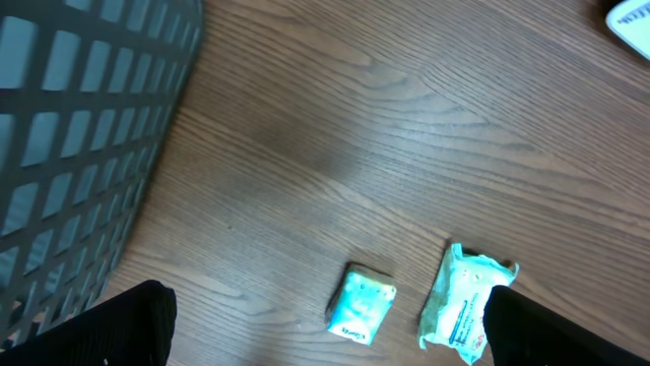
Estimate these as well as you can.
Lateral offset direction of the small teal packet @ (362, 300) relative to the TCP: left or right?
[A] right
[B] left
A
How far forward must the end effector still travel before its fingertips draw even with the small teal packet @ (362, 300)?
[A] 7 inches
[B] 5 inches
A
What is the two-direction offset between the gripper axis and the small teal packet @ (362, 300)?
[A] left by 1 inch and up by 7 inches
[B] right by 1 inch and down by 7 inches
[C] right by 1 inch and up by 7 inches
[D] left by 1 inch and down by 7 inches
B
